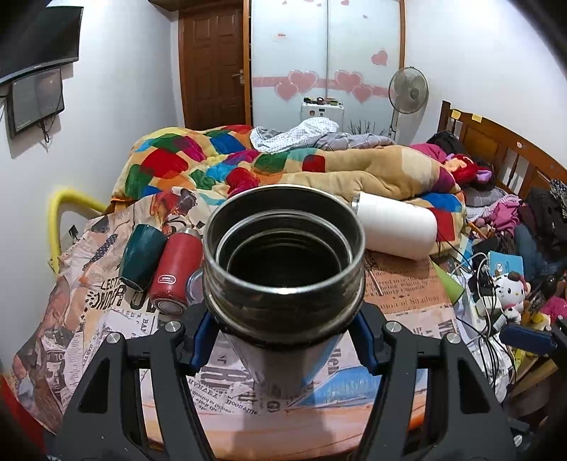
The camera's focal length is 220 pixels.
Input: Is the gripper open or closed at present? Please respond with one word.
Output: Closed
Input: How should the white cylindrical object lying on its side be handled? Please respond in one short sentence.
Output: It should be grasped gently around its body so that it does not roll away.
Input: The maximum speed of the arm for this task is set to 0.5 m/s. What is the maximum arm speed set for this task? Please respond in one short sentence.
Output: The maximum arm speed is set to 0.5 m/s.
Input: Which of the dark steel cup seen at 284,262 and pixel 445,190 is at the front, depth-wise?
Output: The dark steel cup seen at 284,262, I think.
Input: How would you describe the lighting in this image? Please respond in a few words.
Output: Bright and fairly even indoor lighting.
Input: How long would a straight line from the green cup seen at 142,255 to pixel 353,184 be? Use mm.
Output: Estimated: 569 millimetres.
